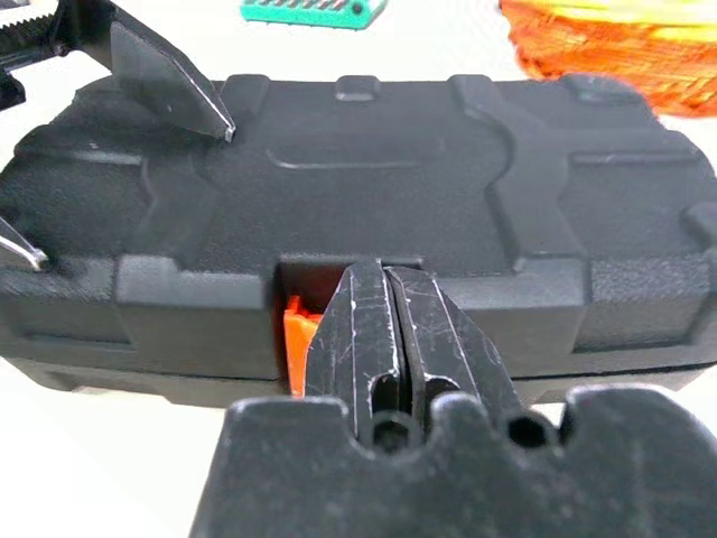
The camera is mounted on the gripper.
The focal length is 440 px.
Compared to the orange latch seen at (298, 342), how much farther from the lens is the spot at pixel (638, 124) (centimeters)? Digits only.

4.5

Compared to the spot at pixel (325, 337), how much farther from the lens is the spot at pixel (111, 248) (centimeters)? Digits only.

4.5

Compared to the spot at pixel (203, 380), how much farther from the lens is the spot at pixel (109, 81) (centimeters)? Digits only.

5.7

